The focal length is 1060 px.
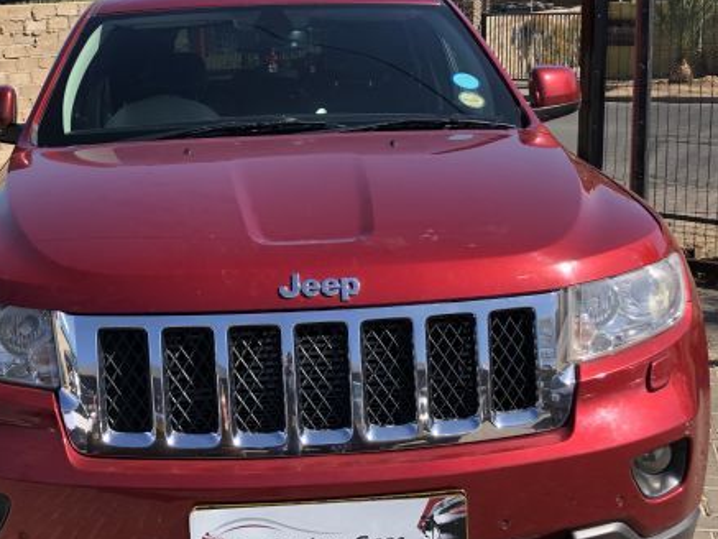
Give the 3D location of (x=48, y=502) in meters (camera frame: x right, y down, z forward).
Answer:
(-0.64, 0.48, 2.18)

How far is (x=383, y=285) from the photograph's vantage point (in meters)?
2.24

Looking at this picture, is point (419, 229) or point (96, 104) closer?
point (419, 229)

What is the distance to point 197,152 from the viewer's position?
307 centimetres

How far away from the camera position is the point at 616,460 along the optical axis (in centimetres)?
230

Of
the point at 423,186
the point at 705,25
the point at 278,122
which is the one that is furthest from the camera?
the point at 705,25

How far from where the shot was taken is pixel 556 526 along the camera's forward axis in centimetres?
228

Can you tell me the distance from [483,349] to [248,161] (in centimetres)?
97

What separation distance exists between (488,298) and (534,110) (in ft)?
6.13

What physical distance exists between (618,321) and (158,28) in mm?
2235

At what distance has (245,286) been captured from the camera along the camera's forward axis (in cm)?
222

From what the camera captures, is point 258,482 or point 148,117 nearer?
point 258,482

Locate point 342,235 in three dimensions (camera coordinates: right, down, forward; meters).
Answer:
(-0.04, -0.08, 2.34)

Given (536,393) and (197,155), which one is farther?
(197,155)

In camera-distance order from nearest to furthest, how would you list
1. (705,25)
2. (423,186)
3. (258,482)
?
(258,482), (423,186), (705,25)

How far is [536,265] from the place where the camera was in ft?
7.60

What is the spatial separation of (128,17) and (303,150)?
134cm

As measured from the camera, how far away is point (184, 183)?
8.97 ft

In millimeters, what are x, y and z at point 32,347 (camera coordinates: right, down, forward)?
(-709, 169, 2267)

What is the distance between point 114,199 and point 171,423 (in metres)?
0.67

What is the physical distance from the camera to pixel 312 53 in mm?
3784

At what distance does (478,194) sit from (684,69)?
5.89 m

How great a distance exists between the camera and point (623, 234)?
8.28 ft
